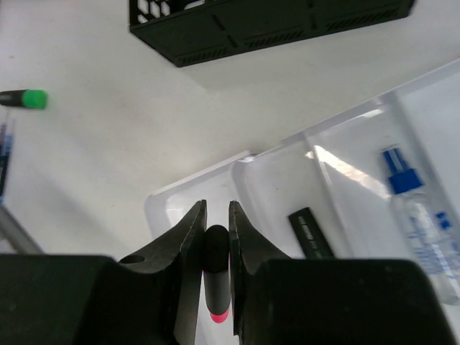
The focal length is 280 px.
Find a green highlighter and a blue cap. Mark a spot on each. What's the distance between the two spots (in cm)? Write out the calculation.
Green highlighter: at (24, 98), depth ~ 42.6 cm
Blue cap: at (405, 180), depth ~ 22.8 cm
Gap across the image ~ 47.4 cm
Depth gap = 42.6 - 22.8 = 19.8 cm
Distance = sqrt(gap across the image**2 + depth gap**2) = sqrt(47.4**2 + 19.8**2) = 51.4 cm
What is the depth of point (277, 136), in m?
0.297
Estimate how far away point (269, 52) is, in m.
0.305
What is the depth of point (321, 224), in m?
0.273
